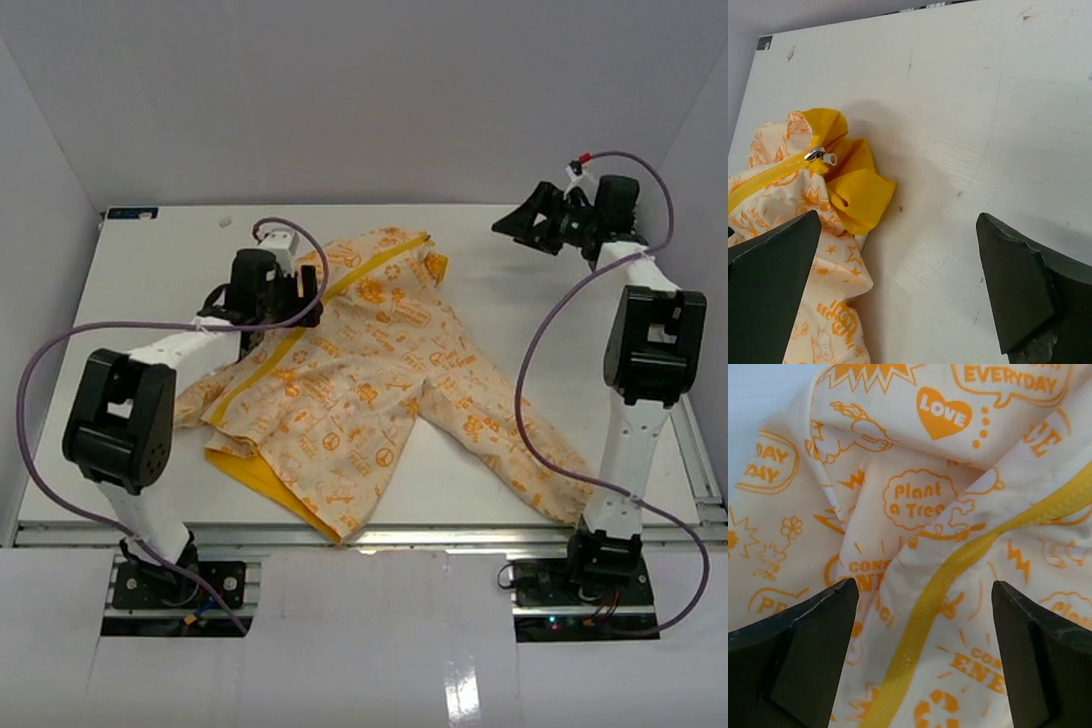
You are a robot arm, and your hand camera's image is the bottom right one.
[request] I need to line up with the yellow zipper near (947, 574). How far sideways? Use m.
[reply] 0.012 m right
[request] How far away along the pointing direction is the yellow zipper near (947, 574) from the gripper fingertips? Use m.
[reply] About 0.014 m
